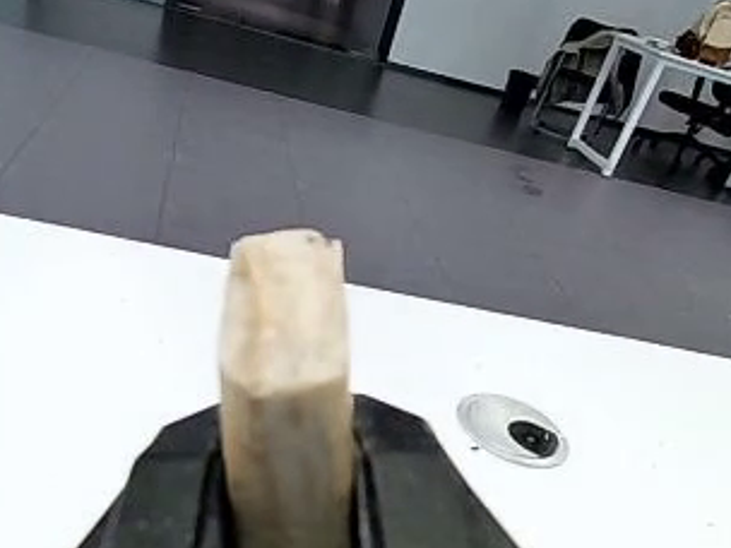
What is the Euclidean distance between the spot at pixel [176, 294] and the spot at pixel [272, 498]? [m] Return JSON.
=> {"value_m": 0.342}
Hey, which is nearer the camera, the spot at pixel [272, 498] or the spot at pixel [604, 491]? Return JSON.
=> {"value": "spot at pixel [272, 498]"}
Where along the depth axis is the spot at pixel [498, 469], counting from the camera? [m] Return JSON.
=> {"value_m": 0.337}
